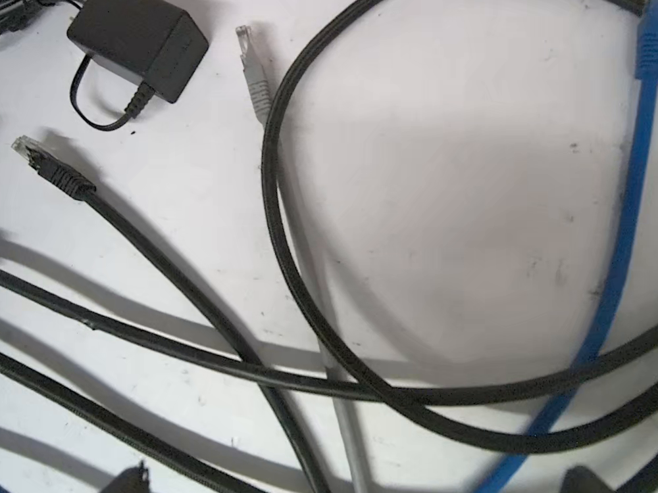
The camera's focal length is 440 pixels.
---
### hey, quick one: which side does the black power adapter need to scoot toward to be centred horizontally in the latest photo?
right

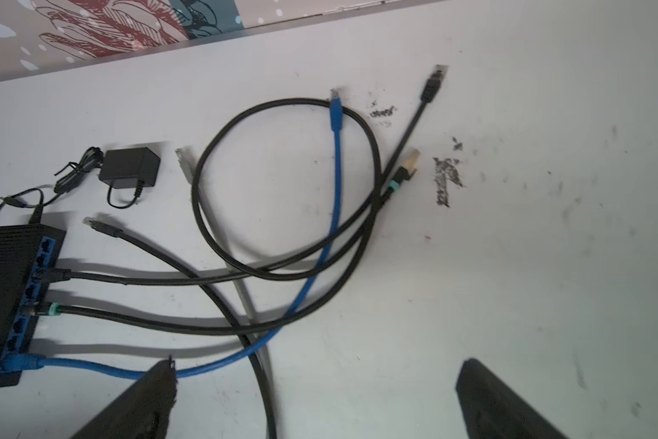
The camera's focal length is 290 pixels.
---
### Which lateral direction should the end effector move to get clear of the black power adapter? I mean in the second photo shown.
right

